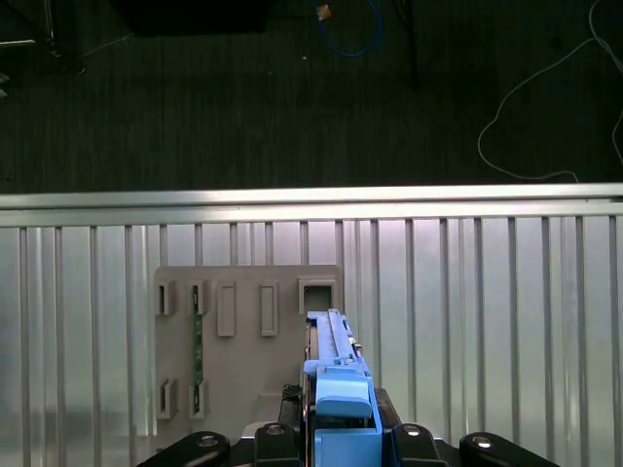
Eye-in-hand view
Q: distance camera the point at (373, 170)
In inches, please. Roughly is fine.
A: 50 in.
Q: Along the viewing direction, how far away is the point at (161, 49), in inches? Roughly is fine.
A: 49 in.
Q: Compute the depth of the point at (91, 420) in camera coordinates. In inches, please. Roughly is fine.
A: 17 in.
Q: The point at (572, 427) or the point at (323, 140), which one's closer?
A: The point at (572, 427).
Q: Need depth of the point at (247, 306) from the camera. In inches, please. Roughly is fine.
A: 17 in.
Q: So how far away from us is the point at (279, 357) in this picture, in inches? Roughly is fine.
A: 17 in.
